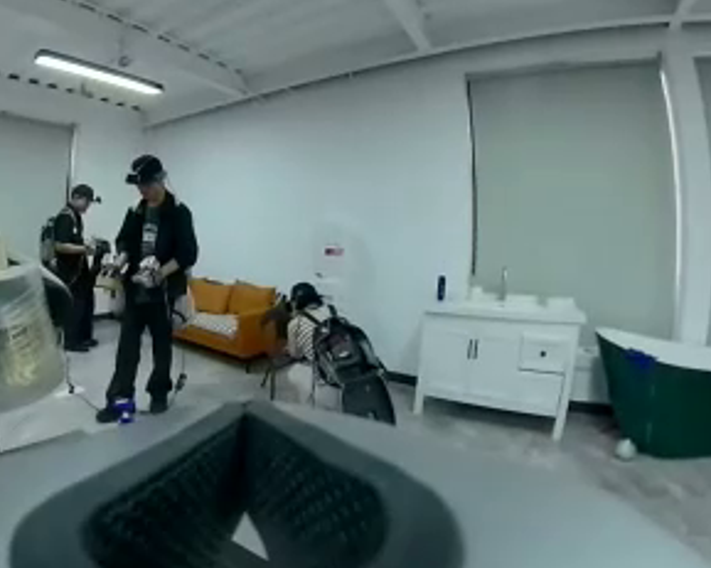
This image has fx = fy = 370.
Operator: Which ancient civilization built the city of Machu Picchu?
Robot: The Inca civilization built Machu Picchu.
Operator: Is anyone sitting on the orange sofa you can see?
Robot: No, nobody is sitting on the sofa.
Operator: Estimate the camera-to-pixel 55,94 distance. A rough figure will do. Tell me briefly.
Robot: Close to 3.0 m.
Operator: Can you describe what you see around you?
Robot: I see a bright room with pale walls, an orange sofa, a white cabinet with a tap on top and a dark green bathtub. Three people in dark caps are in the room, two standing and one crouching with a backpack on. A dark, textured object fills the bottom of my view.
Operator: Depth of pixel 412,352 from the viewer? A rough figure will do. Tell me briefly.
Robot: Its depth is about 3.1 m.
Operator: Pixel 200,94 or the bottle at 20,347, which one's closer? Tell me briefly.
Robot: The bottle at 20,347 sits closer.
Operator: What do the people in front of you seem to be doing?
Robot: They seem to be handling or setting up equipment they are holding, though the exact task isn't clear.
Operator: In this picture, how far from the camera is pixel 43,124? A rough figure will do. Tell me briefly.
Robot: Close to 3.1 m.
